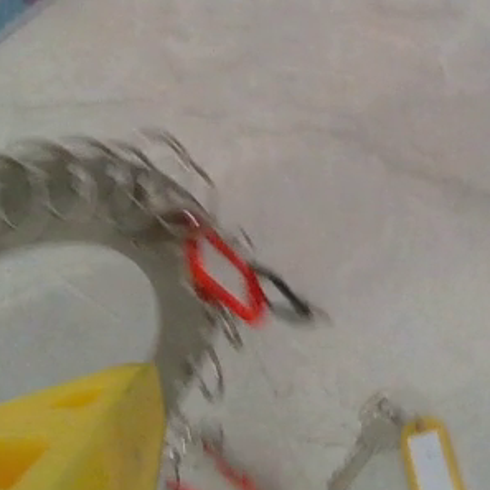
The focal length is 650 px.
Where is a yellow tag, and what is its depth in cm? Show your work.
Location: (421, 466)
Endpoints: (408, 483), (459, 472)
Apparent span = √((459 - 408)² + (483 - 472)²) = 52 px
Actual span ≈ 2.3 cm
Depth = focal length × actual span / apparent span = 650 × 2.3 / 52 = 28.7 cm
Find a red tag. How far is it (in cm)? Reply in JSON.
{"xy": [223, 274], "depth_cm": 20.8}
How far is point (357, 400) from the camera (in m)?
0.311
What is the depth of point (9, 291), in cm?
40.8
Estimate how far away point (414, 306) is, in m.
0.329
